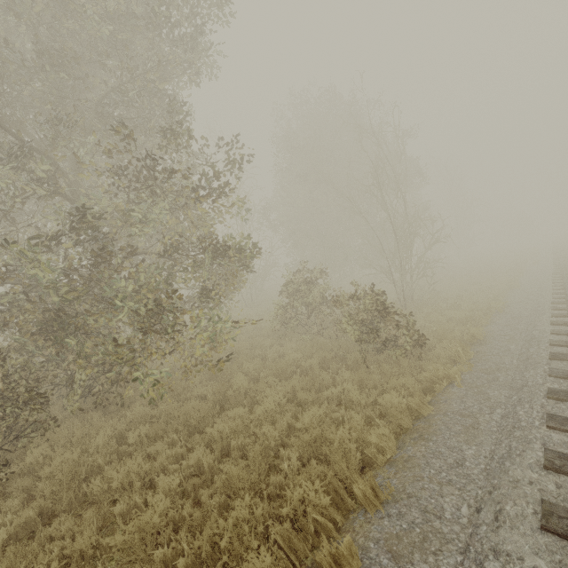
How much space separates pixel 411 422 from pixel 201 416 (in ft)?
14.6

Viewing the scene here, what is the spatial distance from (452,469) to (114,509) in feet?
16.6

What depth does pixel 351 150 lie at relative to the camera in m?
23.4

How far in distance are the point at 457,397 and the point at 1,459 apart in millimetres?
9488

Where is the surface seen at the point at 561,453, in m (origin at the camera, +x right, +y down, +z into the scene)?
(3.66, 2.23, 3.75)

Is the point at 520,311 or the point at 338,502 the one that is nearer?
the point at 338,502

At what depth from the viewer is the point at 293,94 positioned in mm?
24984

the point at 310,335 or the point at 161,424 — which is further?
the point at 310,335

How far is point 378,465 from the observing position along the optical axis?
15.5ft

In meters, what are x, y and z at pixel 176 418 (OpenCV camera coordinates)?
(-2.40, 2.99, 6.32)

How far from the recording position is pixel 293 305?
1135cm

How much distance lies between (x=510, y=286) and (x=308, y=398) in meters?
14.5

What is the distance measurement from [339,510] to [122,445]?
16.4 feet

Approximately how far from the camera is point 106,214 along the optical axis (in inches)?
299

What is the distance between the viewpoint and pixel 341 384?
7.27 meters

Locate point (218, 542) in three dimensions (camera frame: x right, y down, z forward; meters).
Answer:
(-0.81, 3.21, 3.53)

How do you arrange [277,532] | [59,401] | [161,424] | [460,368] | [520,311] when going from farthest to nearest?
[520,311]
[59,401]
[460,368]
[161,424]
[277,532]

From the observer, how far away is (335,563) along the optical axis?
2.99 metres

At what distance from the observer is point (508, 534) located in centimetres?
290

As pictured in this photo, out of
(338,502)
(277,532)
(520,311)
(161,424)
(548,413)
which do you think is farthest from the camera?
(520,311)

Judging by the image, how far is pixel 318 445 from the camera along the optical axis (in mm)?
5098

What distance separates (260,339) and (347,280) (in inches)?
610

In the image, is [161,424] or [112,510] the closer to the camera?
[112,510]
